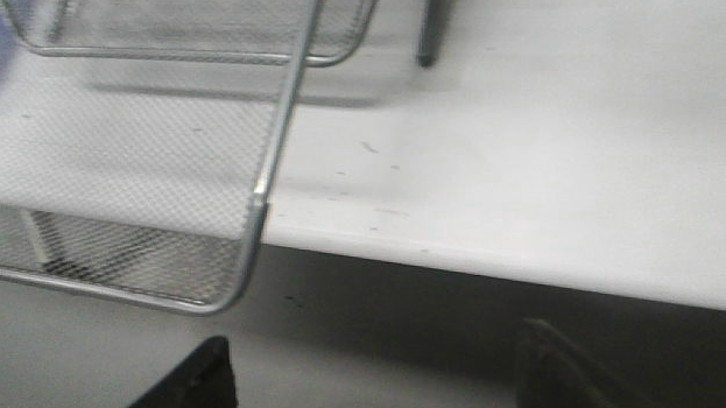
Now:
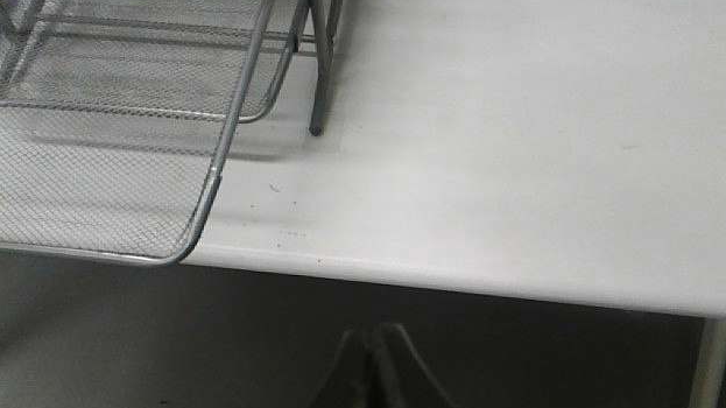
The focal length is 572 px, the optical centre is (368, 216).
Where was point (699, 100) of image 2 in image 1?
out of view
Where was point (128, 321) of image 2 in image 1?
hidden
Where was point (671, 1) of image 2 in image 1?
out of view
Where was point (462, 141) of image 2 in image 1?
[647, 64]
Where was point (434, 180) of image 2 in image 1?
[600, 130]
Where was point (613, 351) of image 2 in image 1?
out of view
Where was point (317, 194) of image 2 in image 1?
[427, 154]
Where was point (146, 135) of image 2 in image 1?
[214, 77]
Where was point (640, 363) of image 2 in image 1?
out of view
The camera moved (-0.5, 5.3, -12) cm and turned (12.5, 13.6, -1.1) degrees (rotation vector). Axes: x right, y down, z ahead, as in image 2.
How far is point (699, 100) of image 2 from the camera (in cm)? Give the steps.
In image 1: out of view, so can't triangulate
Depth by eye ≈ 46.3 cm
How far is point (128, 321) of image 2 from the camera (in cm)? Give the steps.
In image 1: hidden, so can't triangulate
Depth by eye ≈ 120.0 cm
